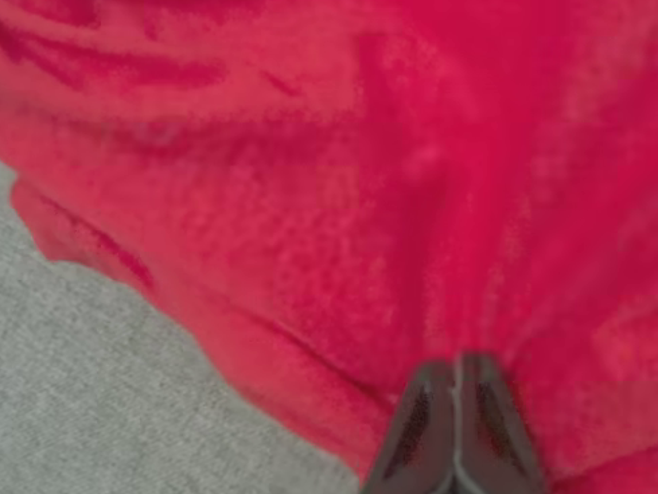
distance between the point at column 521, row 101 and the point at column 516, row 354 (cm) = 4
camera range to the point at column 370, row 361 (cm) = 10
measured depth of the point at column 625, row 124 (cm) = 9
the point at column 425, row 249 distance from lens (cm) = 10
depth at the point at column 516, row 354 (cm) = 9
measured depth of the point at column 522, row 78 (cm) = 10
